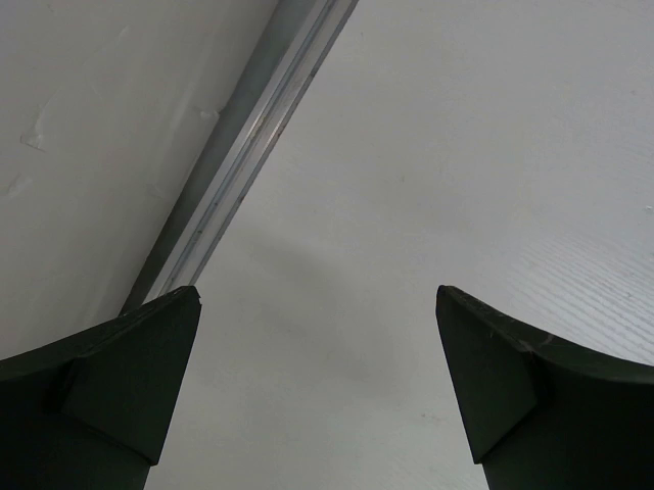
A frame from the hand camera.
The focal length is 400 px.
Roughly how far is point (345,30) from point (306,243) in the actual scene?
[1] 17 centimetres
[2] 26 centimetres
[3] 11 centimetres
[1] 17 centimetres
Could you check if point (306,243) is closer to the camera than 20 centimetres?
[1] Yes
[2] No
[2] No
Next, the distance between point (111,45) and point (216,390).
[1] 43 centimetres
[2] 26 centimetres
[2] 26 centimetres
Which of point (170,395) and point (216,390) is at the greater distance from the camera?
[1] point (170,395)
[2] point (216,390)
[2] point (216,390)
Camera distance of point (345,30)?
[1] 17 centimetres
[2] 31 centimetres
[2] 31 centimetres
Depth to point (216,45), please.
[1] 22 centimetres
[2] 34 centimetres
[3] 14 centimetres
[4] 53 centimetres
[2] 34 centimetres
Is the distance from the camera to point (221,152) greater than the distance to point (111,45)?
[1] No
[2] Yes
[2] Yes
